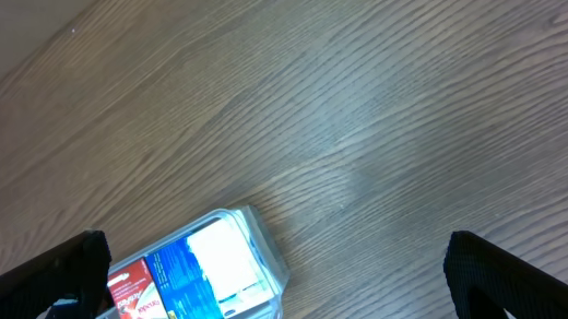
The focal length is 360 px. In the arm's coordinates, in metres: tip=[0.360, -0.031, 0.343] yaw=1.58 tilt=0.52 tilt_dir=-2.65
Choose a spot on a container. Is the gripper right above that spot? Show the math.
Container: at (211, 273)
Going straight down, the gripper lands at: (347, 156)
Error right in the picture ≈ -0.161 m
Error up in the picture ≈ -0.145 m
Picture right, in the arm's axes = (cos(yaw), sin(yaw)) = (cos(1.58), sin(1.58)) = (-0.009, 1.000)
Picture up, in the arm's axes = (-sin(yaw), cos(yaw)) = (-1.000, -0.009)
Move = error right · picture right + error up · picture up = -0.161 · (-0.009, 1.000) + (-0.145) · (-1.000, -0.009) = (0.146, -0.160) m
New position = tip + move = (0.360, -0.031) + (0.146, -0.160) = (0.506, -0.191) m
Length of the move = √(0.146² + (-0.160)²) = 0.217 m
Lined up (within 0.02 m)? 0.217 ≥ 0.02, so no
